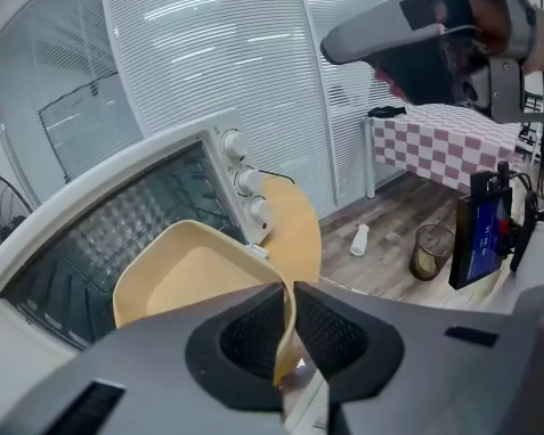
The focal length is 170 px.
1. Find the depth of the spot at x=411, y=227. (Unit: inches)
42.9 inches.
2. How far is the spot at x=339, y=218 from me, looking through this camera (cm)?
138.3 centimetres.
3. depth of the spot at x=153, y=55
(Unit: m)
0.532 metres.
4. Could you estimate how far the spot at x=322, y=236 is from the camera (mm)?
1283 millimetres.
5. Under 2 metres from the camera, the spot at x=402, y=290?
Yes.
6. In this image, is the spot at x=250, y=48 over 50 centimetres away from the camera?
Yes.
